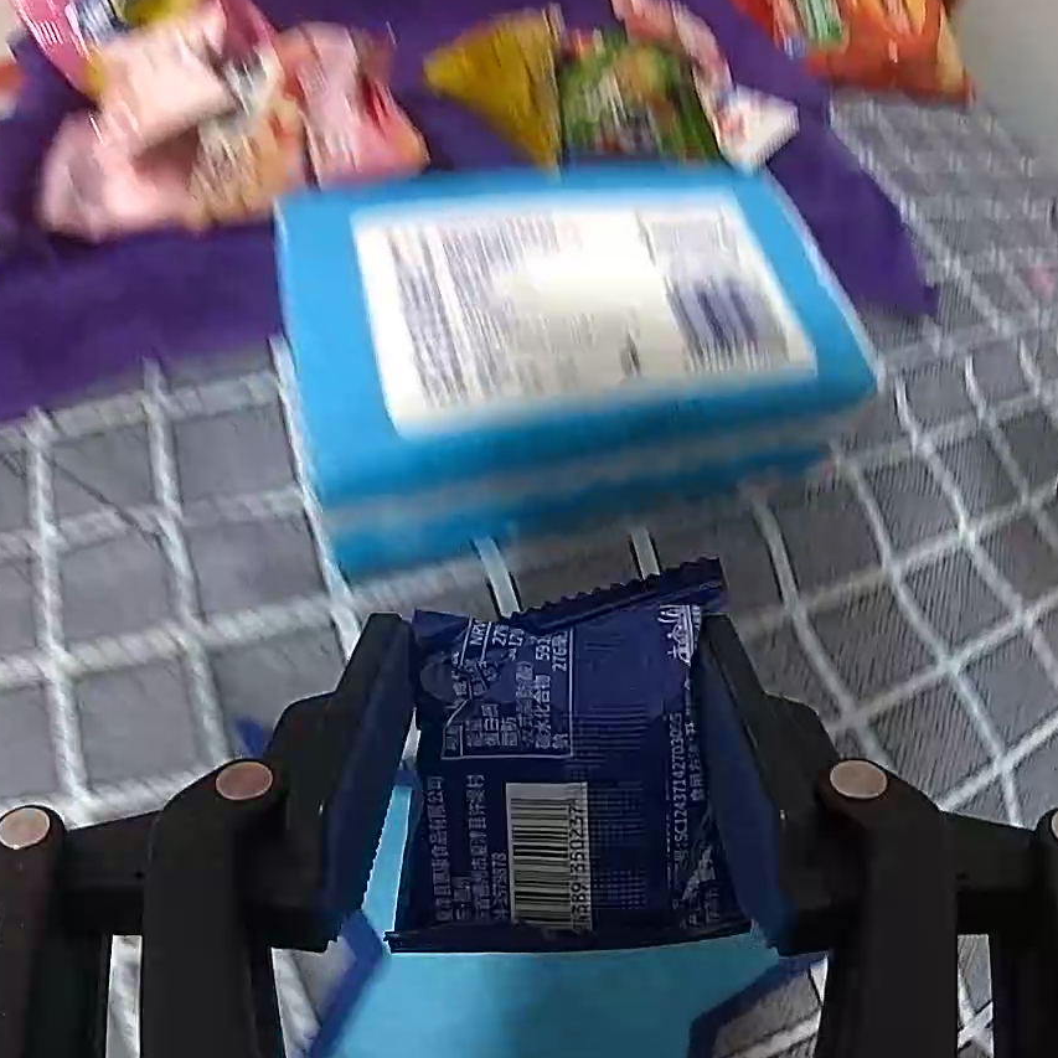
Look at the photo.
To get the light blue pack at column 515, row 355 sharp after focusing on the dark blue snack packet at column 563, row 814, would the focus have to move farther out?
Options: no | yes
yes
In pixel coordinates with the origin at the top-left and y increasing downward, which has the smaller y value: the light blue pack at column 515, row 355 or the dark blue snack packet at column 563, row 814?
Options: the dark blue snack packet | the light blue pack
the light blue pack
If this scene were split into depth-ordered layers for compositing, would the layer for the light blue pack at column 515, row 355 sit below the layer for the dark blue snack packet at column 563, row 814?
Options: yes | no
yes
